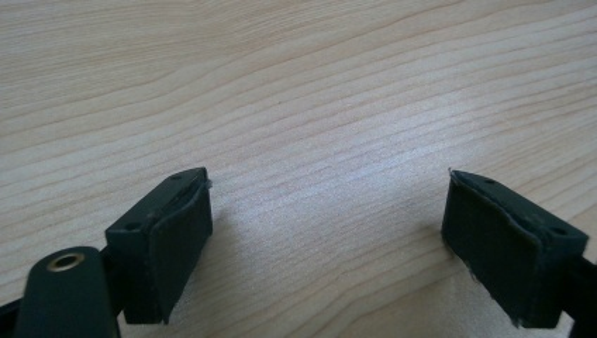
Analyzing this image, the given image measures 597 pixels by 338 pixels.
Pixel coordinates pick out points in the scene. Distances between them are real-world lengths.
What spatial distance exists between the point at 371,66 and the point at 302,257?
0.09 metres

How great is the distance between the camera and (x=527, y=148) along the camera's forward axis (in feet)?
0.40

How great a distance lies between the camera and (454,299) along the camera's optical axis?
0.313 ft

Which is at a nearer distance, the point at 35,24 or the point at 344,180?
the point at 344,180

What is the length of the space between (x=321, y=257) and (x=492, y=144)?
3.26 inches

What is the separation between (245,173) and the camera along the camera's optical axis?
0.11m

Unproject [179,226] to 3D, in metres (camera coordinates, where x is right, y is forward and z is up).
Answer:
(-0.027, 0.071, -0.013)

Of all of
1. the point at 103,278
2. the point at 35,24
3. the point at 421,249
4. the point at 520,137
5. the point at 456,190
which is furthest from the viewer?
the point at 35,24

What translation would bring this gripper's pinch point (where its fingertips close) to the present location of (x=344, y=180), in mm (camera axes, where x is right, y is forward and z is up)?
(7, 1, 2)

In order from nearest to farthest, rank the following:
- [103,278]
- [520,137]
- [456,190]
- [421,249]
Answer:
[103,278] → [456,190] → [421,249] → [520,137]

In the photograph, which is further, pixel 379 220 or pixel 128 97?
pixel 128 97

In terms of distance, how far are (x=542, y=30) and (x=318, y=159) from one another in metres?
0.14

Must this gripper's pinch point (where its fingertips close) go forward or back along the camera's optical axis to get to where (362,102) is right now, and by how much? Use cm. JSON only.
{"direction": "forward", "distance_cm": 1.8}

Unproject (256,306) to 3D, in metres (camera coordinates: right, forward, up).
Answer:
(-0.012, 0.094, -0.042)

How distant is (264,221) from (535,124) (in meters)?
0.12

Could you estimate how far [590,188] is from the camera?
11.3 centimetres

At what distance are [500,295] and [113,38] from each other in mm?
181

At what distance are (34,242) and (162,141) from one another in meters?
0.05

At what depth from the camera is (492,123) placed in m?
0.13

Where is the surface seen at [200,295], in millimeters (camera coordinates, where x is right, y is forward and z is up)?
(-30, 95, -40)

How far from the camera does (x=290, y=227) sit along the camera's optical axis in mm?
105

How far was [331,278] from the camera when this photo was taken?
0.320ft

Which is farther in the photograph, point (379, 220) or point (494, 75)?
point (494, 75)

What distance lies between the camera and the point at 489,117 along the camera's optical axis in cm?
12.7

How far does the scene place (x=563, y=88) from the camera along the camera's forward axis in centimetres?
13.5

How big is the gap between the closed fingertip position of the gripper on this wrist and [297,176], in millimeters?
11

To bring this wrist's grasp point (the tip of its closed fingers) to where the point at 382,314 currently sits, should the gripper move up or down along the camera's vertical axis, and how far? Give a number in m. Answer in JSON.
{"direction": "down", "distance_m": 0.038}
